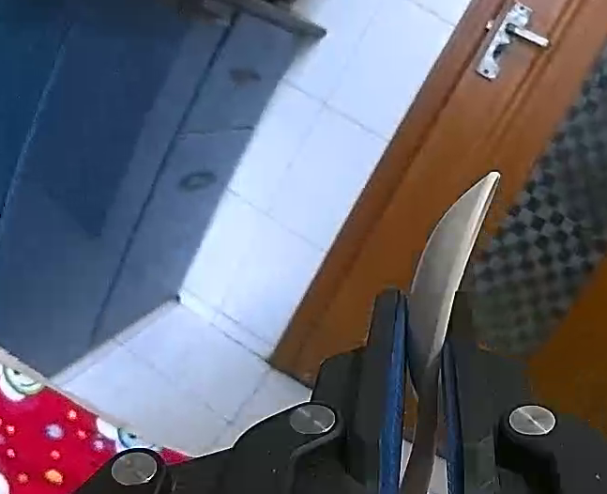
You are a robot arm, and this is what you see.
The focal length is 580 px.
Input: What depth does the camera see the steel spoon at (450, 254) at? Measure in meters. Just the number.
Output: 0.11
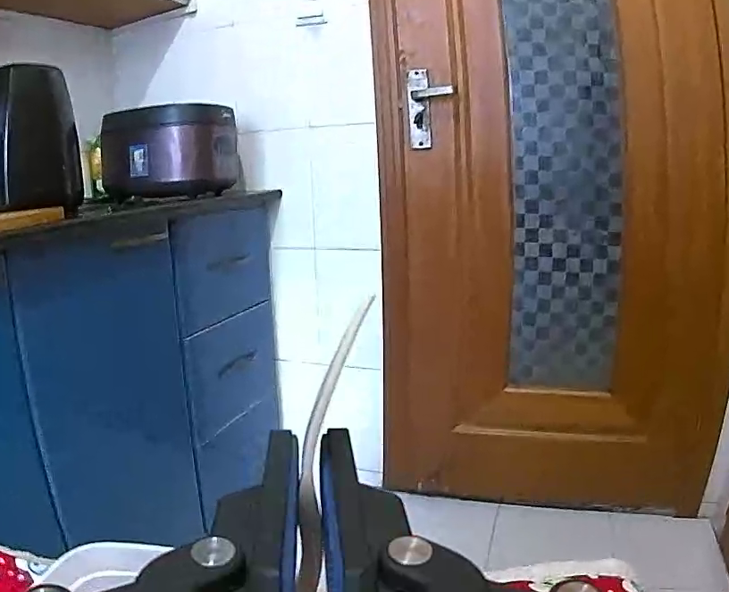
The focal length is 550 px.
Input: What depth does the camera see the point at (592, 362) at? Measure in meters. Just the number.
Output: 1.19
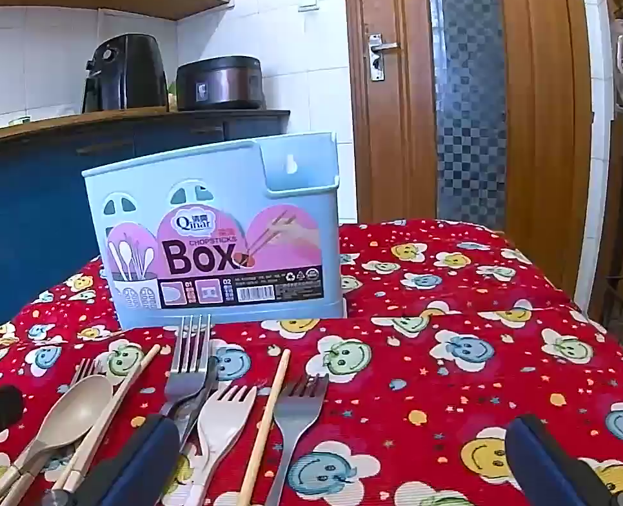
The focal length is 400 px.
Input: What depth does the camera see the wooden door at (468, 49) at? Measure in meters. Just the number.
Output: 1.18
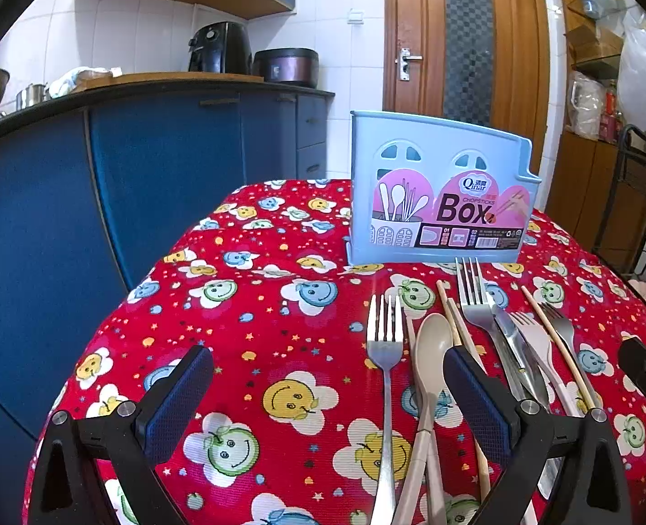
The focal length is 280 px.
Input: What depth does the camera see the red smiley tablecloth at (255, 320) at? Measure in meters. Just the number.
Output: 0.18
